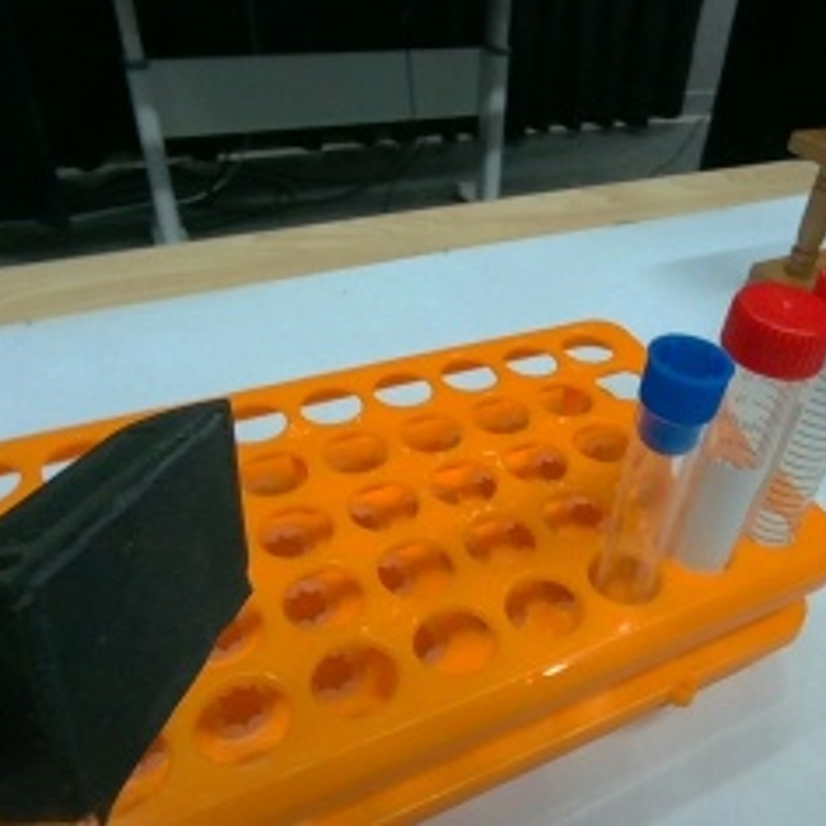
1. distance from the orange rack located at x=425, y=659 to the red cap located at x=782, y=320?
105 millimetres
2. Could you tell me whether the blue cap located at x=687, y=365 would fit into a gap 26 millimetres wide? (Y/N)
Y
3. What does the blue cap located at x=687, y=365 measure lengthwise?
22 millimetres
